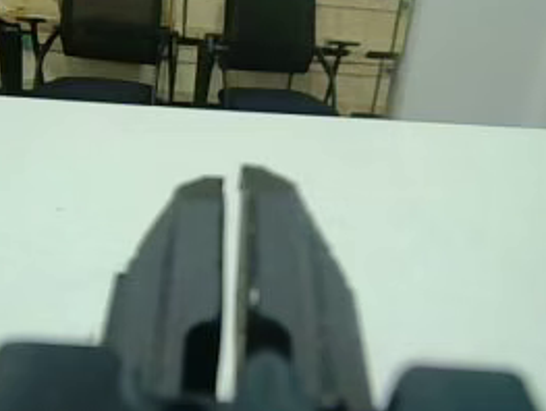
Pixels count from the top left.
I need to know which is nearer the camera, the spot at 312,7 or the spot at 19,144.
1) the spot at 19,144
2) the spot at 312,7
1) the spot at 19,144
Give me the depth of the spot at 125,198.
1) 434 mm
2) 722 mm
1) 434 mm
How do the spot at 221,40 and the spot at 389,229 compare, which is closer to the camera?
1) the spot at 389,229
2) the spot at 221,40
1) the spot at 389,229
